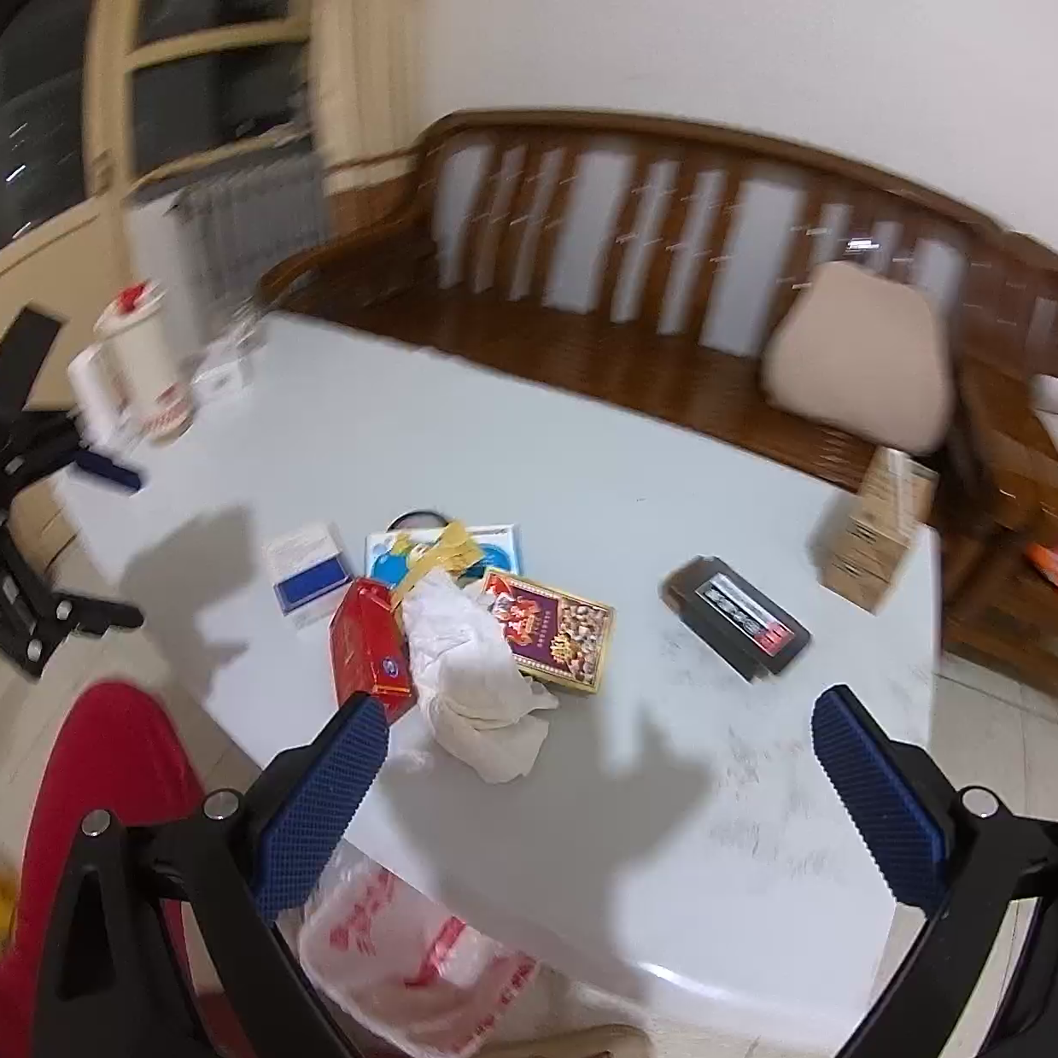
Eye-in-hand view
In this photo, the way the beige cushion seen at (860, 359) must go, left or right, to reach the crumpled white tissue wad is left.
Camera depth of the beige cushion seen at (860, 359) relative to the black flat pack: farther.
In the camera's frame, moving the flat purple-and-gold snack box seen at (557, 633) to where the beige cushion seen at (860, 359) is takes 571 mm to the right, 450 mm up and 639 mm forward.
The vertical direction in the picture that takes the beige cushion seen at (860, 359) to the black flat pack is down.
In this picture, the crumpled white tissue wad is positioned, with respect to the black flat pack, to the left.
